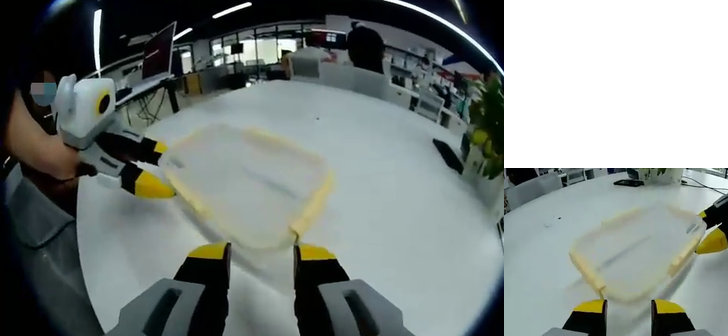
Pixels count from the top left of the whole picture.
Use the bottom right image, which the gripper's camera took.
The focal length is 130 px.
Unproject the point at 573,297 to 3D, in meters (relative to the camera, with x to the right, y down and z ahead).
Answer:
(-0.062, 0.066, 0.176)

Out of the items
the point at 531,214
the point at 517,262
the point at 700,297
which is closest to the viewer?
the point at 700,297

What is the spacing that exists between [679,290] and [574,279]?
0.16 m

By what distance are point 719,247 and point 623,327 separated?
0.16 metres

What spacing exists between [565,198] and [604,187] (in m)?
0.22

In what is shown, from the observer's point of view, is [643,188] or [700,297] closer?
[700,297]

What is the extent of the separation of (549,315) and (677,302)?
17.4 cm

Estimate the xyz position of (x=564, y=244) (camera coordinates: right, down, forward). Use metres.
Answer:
(-0.114, -0.014, 0.278)

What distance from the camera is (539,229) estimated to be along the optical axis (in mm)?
359

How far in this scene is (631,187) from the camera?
0.59 meters

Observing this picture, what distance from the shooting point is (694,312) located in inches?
5.23

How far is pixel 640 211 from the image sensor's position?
19.9 cm

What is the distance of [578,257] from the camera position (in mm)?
129

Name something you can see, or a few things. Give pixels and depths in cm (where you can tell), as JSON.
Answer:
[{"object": "black phone", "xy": [628, 182], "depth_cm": 64.2}, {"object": "white round table", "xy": [507, 272]}, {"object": "clear plastic container", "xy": [631, 250]}]

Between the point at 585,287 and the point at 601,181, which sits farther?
the point at 601,181

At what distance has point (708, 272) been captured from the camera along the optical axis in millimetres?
172

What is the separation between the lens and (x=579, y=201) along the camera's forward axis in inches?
19.72

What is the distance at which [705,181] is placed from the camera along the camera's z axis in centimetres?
73.2
